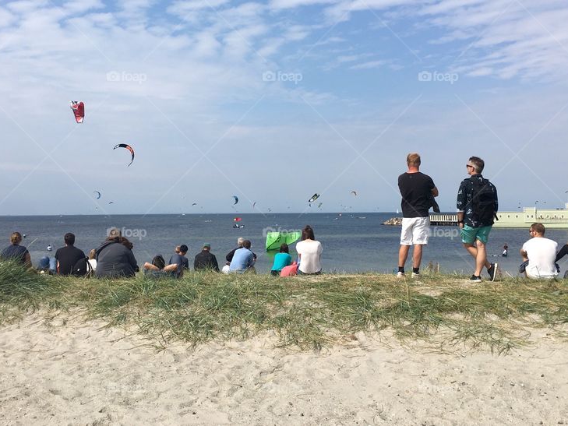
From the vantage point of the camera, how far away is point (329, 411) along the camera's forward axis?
458cm

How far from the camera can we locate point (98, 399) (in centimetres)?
472

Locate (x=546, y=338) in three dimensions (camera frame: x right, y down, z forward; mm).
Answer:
(2958, 1416, 5809)

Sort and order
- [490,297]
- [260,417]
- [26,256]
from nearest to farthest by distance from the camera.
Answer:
[260,417]
[490,297]
[26,256]

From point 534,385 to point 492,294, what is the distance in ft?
7.19

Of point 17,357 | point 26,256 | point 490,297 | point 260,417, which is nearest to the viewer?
point 260,417

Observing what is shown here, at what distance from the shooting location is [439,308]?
6515 mm

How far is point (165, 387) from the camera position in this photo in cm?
497

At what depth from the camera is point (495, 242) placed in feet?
188

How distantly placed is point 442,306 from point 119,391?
13.2 feet

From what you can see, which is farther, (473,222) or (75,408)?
(473,222)

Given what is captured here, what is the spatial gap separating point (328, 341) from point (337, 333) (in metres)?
0.23

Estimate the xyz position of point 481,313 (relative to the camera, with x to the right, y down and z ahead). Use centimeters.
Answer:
(247, 126, 640)

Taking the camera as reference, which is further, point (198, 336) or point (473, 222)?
point (473, 222)

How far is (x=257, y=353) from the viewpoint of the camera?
5657 mm

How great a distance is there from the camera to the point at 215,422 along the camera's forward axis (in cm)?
439

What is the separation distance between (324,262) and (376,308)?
26.7m

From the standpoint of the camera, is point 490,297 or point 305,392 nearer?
point 305,392

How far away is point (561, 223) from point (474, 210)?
81833mm

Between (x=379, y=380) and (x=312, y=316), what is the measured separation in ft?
4.95

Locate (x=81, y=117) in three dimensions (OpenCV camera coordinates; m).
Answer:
(-4.52, -2.14, 11.14)

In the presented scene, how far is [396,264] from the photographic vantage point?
30.1m

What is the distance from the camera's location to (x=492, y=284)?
7.67 metres
